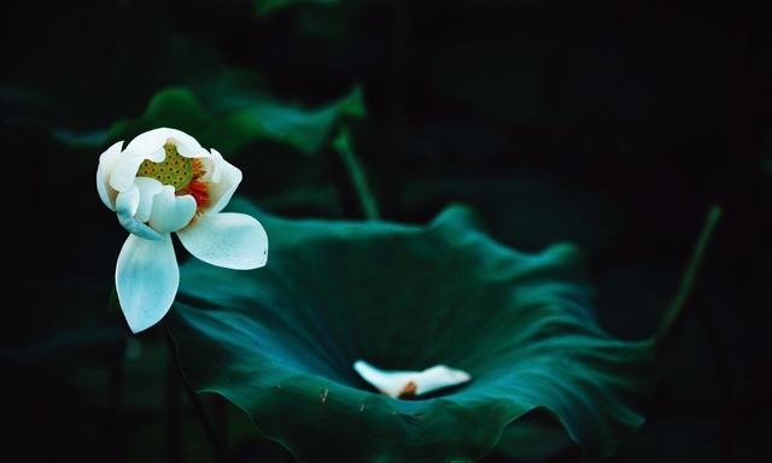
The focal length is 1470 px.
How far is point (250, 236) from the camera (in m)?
0.916
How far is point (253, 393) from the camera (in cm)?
95.3
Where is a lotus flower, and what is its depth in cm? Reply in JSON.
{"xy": [169, 207], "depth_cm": 88.3}
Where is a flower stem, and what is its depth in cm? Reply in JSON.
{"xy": [686, 283], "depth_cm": 121.5}
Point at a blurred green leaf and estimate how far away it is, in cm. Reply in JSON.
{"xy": [234, 121], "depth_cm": 124.0}
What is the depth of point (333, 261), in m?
1.175
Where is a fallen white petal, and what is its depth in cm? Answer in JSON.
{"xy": [410, 379], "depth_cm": 104.6}
